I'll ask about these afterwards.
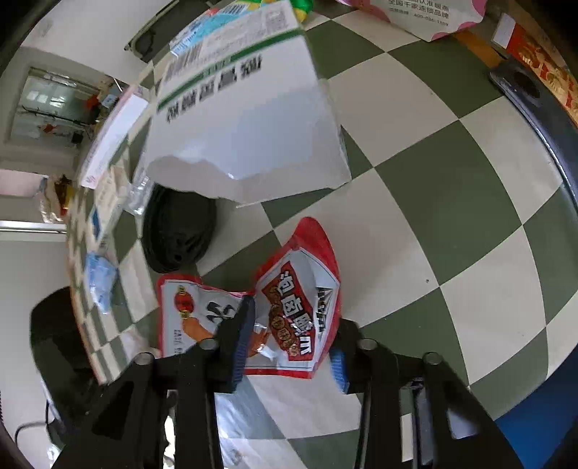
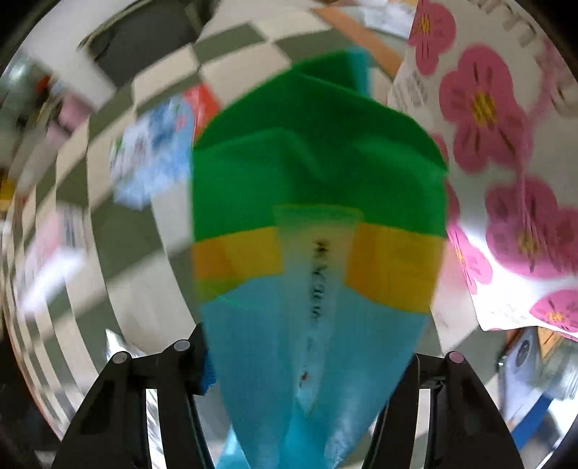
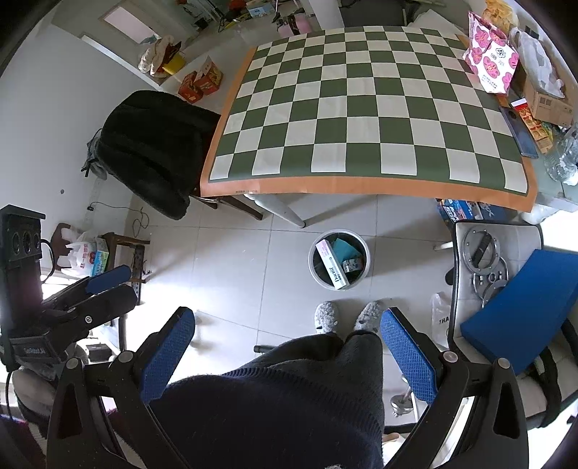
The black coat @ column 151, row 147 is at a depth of 33.7 inches.
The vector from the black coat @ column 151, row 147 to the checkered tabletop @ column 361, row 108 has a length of 36.8 inches.
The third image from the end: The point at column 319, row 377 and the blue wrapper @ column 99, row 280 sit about 11.3 inches from each other.
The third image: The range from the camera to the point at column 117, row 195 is 73.1 inches.
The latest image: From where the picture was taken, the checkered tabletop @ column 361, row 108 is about 18.2 inches away.
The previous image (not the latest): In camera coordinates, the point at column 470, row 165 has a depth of 3.0 inches.
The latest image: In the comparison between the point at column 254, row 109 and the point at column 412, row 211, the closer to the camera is the point at column 254, row 109.
